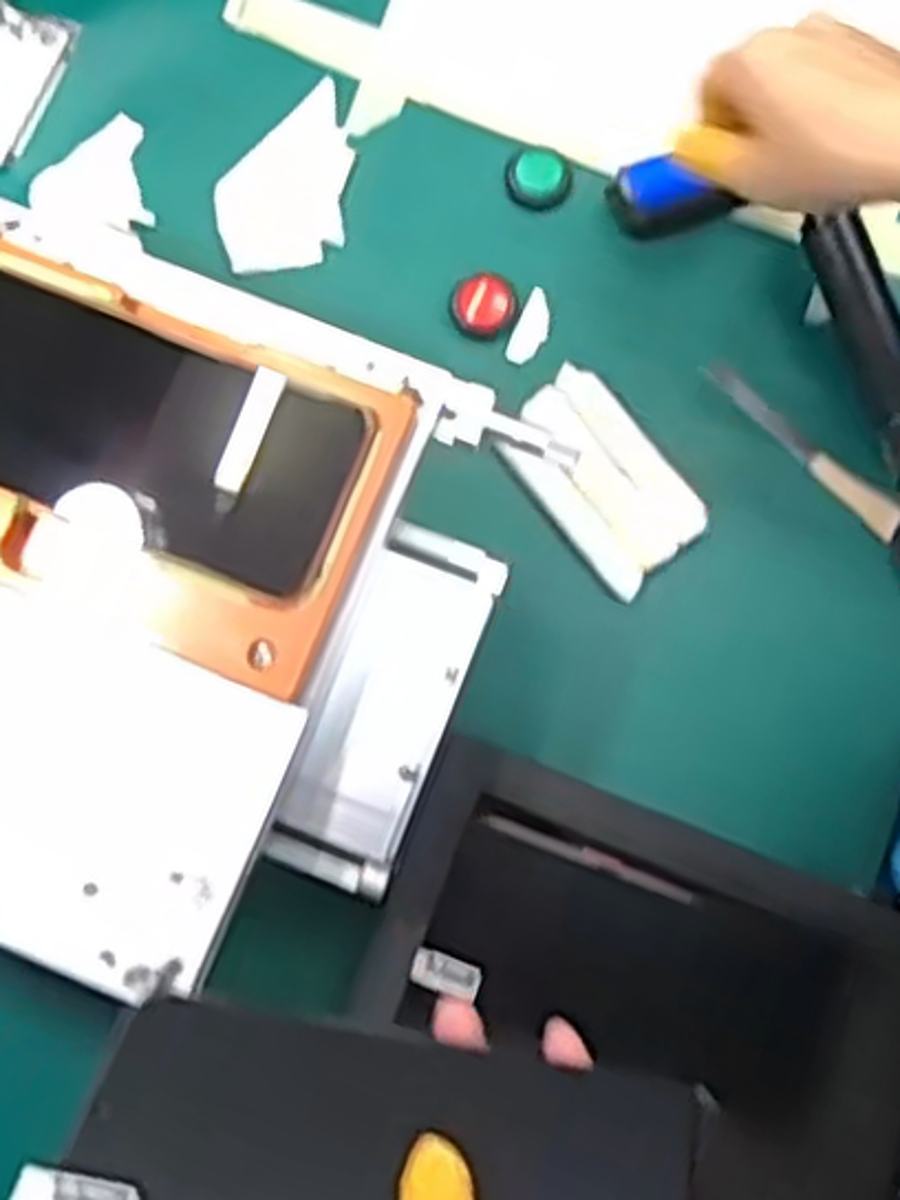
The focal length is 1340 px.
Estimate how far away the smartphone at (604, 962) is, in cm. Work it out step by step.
Edge pixels: (437, 894), (825, 1050)
Actual size parallel to the image plane ≈ 17.0 cm
Size in the image = √((825 - 437)² + (1050 - 894)²) = 418 px
Depth = focal length × actual size / size in the image = 1340 × 17.0 / 418 = 54.5 cm
